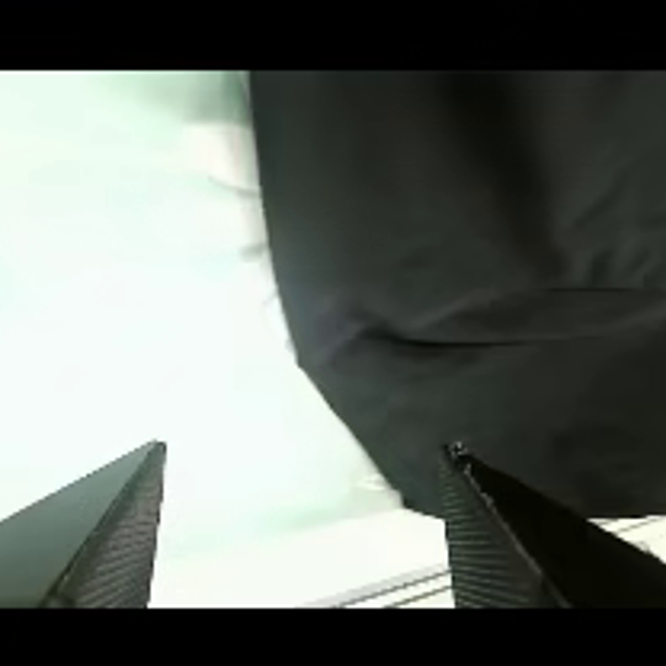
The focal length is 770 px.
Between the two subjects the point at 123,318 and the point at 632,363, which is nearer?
the point at 123,318

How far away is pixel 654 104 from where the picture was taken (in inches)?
10.07

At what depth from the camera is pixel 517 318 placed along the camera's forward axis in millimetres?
284

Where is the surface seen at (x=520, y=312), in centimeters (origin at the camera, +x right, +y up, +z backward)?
(6.8, 0.8, -28.3)

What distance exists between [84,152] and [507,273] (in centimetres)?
15.2

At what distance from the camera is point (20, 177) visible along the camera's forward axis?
0.160m

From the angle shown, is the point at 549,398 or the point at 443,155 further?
the point at 549,398

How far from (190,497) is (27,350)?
8.4 cm

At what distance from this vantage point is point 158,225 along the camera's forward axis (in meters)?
0.183

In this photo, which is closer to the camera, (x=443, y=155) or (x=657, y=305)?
(x=443, y=155)

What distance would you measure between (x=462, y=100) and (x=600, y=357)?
16.5 centimetres

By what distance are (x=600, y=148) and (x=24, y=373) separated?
189 mm

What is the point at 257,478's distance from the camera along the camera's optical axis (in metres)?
0.260

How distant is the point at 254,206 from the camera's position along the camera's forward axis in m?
0.195

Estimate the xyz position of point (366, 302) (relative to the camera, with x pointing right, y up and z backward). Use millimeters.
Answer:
(10, 9, -234)

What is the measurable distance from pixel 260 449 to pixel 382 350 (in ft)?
0.170

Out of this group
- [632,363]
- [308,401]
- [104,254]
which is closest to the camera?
[104,254]

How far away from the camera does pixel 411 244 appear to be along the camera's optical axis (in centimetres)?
23.1

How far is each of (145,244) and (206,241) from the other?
0.052ft

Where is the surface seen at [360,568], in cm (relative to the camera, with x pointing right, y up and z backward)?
(1.2, -10.5, -33.9)

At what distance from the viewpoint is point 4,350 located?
0.181 metres

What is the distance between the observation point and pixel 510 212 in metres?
0.247

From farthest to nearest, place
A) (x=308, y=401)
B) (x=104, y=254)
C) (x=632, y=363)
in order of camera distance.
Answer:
(x=632, y=363) → (x=308, y=401) → (x=104, y=254)
